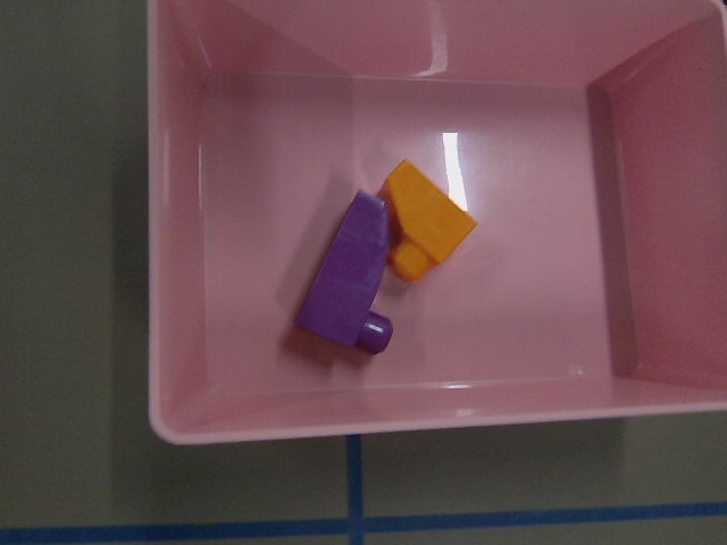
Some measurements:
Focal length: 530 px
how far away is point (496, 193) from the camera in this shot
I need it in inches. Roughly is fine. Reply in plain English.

That's 15 inches.

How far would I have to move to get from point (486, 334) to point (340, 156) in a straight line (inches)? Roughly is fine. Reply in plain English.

Estimated: 6 inches.

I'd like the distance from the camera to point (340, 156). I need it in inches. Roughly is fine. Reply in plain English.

It's 14 inches away.

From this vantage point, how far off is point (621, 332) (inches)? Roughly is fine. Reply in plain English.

15 inches, roughly.

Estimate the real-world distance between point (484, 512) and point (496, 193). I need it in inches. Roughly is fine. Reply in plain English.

That's roughly 9 inches.

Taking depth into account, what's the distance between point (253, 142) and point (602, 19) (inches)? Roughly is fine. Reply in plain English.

Just about 9 inches.

